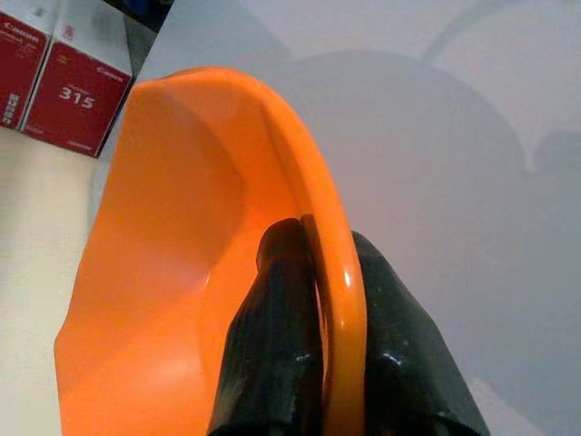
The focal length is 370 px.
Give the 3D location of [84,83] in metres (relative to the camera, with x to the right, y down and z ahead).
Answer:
(-0.276, -0.178, 0.493)

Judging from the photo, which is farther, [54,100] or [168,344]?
[54,100]

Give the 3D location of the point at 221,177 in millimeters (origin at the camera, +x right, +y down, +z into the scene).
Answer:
(-26, -14, 138)

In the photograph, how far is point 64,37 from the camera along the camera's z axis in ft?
1.56

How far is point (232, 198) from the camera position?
0.471 ft

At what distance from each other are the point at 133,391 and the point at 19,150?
1.569 ft

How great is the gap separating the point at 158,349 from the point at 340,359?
0.513ft

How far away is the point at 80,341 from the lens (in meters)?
0.19

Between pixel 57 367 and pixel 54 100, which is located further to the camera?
pixel 54 100

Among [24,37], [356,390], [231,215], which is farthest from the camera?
[24,37]

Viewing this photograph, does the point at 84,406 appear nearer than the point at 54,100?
Yes

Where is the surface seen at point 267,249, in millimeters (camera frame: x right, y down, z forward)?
(-5, 7, 77)

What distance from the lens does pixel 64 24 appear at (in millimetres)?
503

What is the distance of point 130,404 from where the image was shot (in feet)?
0.59

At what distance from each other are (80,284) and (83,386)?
0.05m

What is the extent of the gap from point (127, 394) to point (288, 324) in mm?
167

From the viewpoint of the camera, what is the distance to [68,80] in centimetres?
48.4

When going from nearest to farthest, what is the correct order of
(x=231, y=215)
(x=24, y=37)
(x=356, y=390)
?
(x=356, y=390)
(x=231, y=215)
(x=24, y=37)

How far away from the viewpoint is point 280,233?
0.256 feet

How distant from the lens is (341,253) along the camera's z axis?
6.2cm

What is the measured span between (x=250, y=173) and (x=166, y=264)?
88mm

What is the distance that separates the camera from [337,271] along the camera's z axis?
0.06 meters

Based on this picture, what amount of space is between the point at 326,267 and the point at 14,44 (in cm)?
56.2
